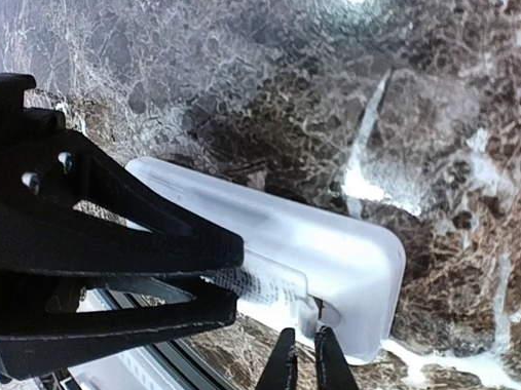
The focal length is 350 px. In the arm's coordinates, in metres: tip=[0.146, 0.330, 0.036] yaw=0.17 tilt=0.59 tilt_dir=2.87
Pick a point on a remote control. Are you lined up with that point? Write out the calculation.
Remote control: at (277, 279)
Where the gripper would land: (309, 338)
Offset right in the image ≈ -0.013 m
Offset up in the image ≈ 0.015 m
Image right, in the arm's axes = (cos(yaw), sin(yaw)) = (cos(0.17), sin(0.17)) = (0.986, 0.169)
Image up, in the arm's axes = (-sin(yaw), cos(yaw)) = (-0.169, 0.986)
Move = offset right × image right + offset up × image up = -0.013 × (0.986, 0.169) + 0.015 × (-0.169, 0.986) = (-0.015, 0.013) m
Target = tip + move = (0.146, 0.330) + (-0.015, 0.013) = (0.131, 0.343) m
Distance to move = √((-0.015)² + 0.013²) = 0.01985 m
Lined up (within 0.02 m)? 0.01985 < 0.02, so yes
